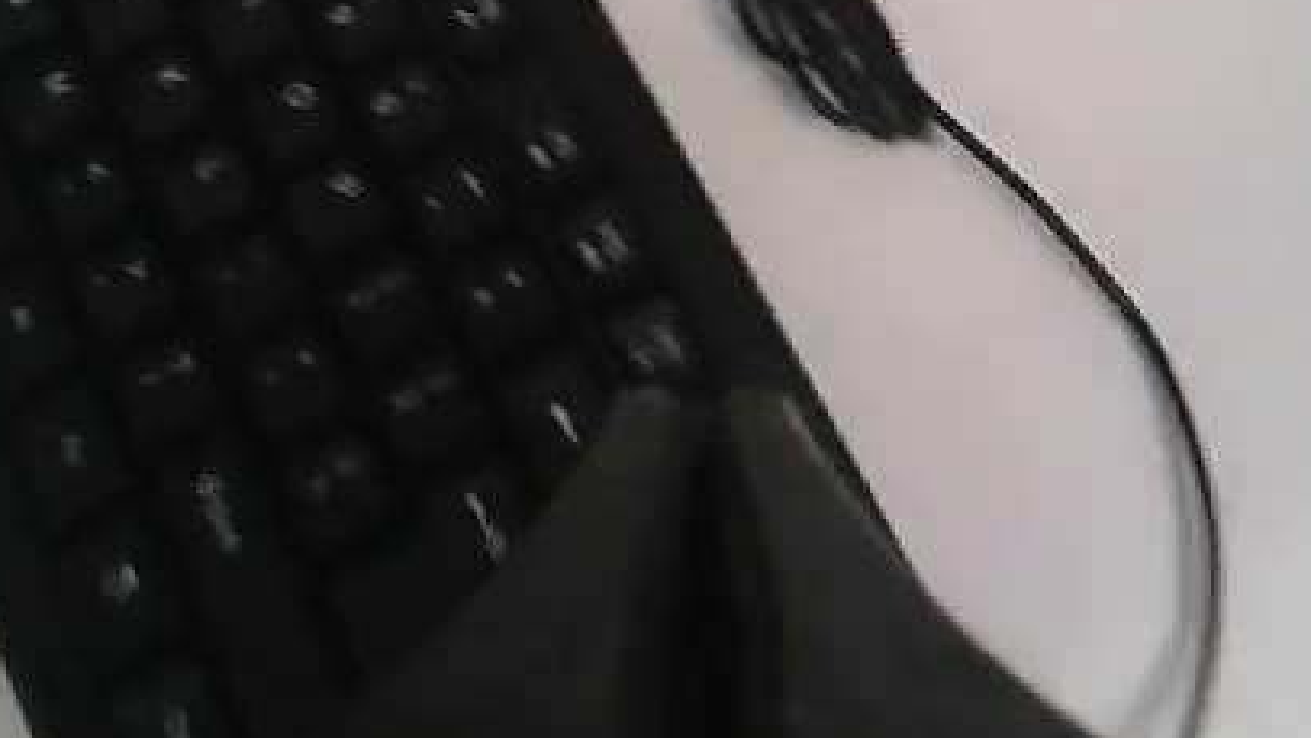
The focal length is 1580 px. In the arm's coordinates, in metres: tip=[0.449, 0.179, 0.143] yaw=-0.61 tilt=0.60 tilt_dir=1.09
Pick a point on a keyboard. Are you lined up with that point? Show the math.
Keyboard: at (262, 207)
Where the gripper would land if it went straight down: (744, 555)
Error right in the picture ~ -0.083 m
Error up in the picture ~ 0.058 m
Picture right, in the arm's axes = (cos(yaw), sin(yaw)) = (cos(-0.61), sin(-0.61)) = (0.820, -0.573)
Picture up, in the arm's axes = (-sin(yaw), cos(yaw)) = (0.573, 0.820)
Move = error right * picture right + error up * picture up = -0.083 * (0.820, -0.573) + 0.058 * (0.573, 0.820) = (-0.035, 0.095) m
Target = tip + move = (0.449, 0.179) + (-0.035, 0.095) = (0.414, 0.274) m
Length of the move = sqrt((-0.035)**2 + 0.095**2) = 0.101 m
Lined up (within 0.02 m)? 0.101 >= 0.02, so no
